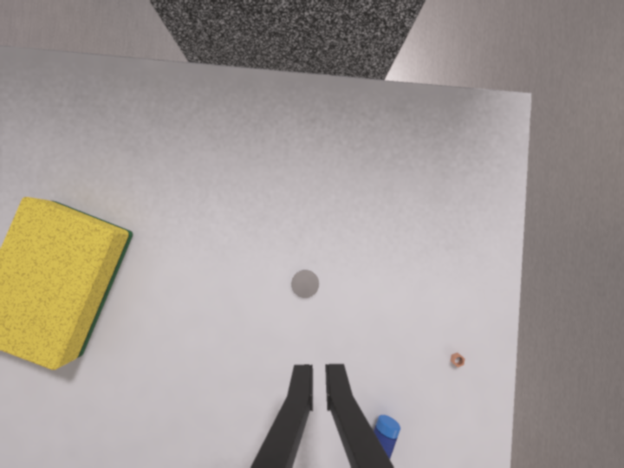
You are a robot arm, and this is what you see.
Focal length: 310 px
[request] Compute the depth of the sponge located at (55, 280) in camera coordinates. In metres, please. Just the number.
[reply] 0.222
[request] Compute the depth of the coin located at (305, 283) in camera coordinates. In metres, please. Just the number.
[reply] 0.254
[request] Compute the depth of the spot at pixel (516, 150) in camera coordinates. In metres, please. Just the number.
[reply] 0.265
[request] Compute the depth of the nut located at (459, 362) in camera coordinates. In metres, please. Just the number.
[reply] 0.257
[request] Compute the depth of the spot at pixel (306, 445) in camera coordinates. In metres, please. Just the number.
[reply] 0.254
